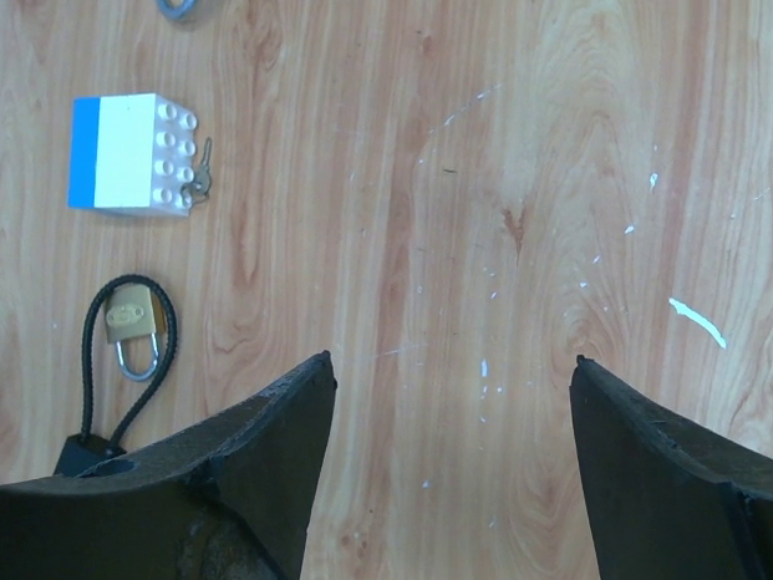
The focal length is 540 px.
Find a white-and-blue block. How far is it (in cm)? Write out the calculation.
Position in the image: (135, 130)
Edges: (72, 149), (192, 158)
Span in the image = √((192 − 72)² + (158 − 149)²) = 120 px
Real span ≈ 6.6 cm
Depth = focal length × real span ÷ span in the image = 540 × 6.6 ÷ 120 = 29.7 cm
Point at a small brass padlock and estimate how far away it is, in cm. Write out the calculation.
Position in the image: (135, 318)
Edges: (135, 284), (135, 380)
Span in the image = 380 − 284 = 96 px
Real span ≈ 5.9 cm
Depth = focal length × real span ÷ span in the image = 540 × 5.9 ÷ 96 = 33.2 cm
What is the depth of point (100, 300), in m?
0.324
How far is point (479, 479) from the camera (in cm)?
28.0
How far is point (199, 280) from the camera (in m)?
0.324
